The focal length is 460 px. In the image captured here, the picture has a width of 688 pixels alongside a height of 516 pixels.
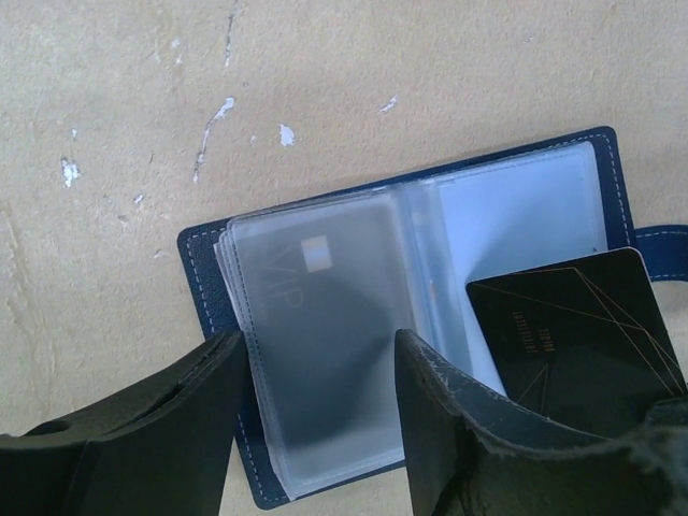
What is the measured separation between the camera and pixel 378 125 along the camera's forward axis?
0.521 ft

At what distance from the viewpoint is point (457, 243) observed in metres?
0.16

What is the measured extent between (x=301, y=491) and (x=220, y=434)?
0.07 m

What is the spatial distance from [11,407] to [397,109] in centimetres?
16.6

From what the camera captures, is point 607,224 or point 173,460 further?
point 607,224

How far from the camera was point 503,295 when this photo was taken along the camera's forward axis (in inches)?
5.97

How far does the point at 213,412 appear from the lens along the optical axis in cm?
10.7

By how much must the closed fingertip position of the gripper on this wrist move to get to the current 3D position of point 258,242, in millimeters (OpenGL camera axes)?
(-19, 31, -1)

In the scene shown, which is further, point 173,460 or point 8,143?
point 8,143

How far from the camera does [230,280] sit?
0.15 meters

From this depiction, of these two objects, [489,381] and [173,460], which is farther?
[489,381]

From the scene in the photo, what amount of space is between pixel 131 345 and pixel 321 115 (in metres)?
0.10

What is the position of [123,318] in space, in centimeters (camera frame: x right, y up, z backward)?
(-7.5, -2.1, -15.6)

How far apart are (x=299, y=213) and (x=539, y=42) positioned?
0.10 metres

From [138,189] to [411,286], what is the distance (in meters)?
0.10

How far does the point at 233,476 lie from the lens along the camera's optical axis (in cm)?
16.7

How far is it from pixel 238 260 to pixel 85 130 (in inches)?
2.54

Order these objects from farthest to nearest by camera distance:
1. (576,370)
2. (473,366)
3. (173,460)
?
(473,366), (576,370), (173,460)

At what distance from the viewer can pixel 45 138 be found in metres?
0.15

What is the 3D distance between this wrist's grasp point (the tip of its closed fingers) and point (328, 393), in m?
0.02

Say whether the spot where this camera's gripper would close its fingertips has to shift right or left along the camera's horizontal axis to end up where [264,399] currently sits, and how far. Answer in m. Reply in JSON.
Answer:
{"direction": "left", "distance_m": 0.019}

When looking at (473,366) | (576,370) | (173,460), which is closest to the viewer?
(173,460)

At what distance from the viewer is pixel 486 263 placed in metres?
0.16

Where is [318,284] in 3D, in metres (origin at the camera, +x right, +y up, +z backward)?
(-0.008, -0.009, -0.153)

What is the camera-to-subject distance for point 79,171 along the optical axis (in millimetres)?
149

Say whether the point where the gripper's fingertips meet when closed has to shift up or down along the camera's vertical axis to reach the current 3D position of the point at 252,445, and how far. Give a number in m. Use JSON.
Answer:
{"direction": "down", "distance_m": 0.039}

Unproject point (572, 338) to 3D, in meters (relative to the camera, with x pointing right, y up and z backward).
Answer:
(0.070, -0.025, -0.141)
